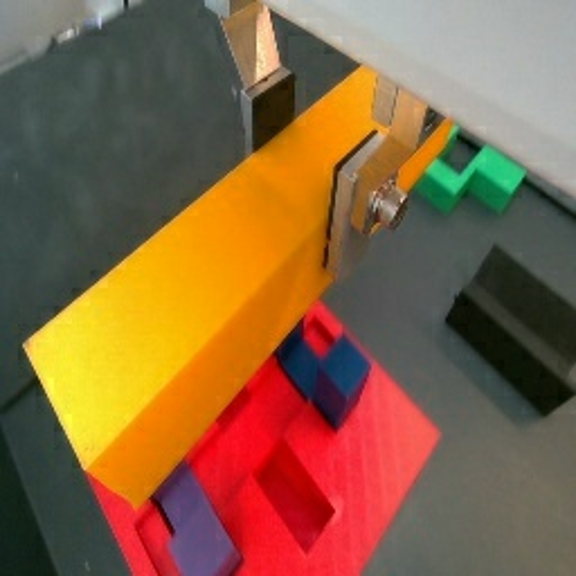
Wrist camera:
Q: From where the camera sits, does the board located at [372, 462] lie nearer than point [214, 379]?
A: no
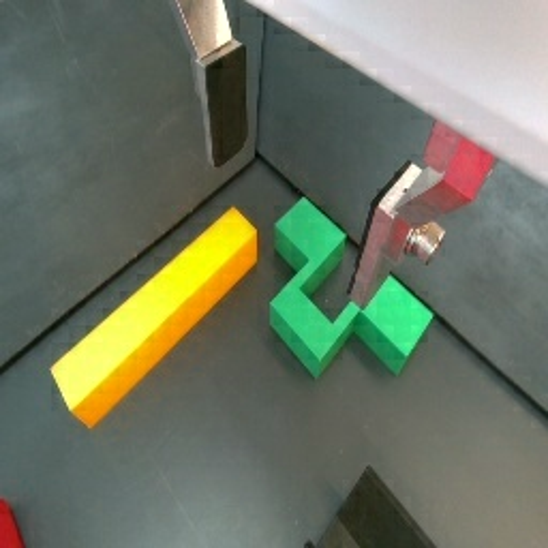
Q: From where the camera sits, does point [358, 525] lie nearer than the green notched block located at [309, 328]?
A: yes
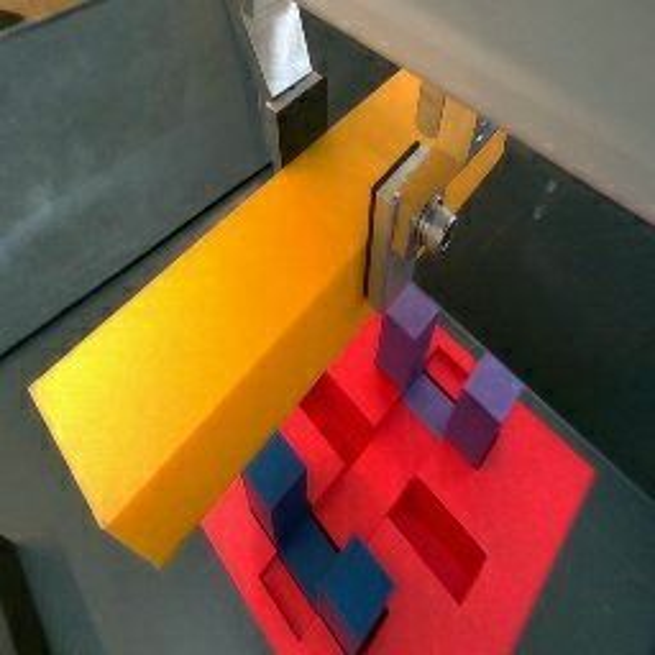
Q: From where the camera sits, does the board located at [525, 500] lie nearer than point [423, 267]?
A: yes
